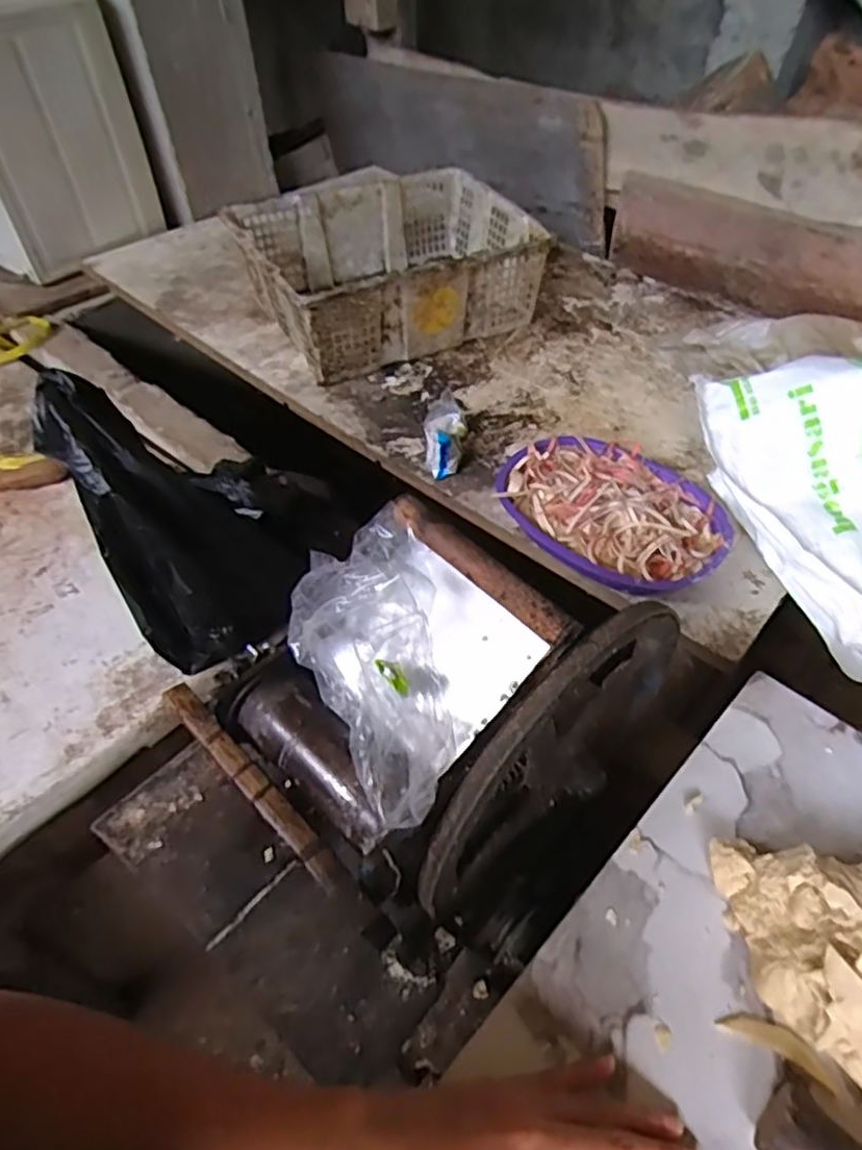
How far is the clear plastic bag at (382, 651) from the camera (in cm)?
48.6
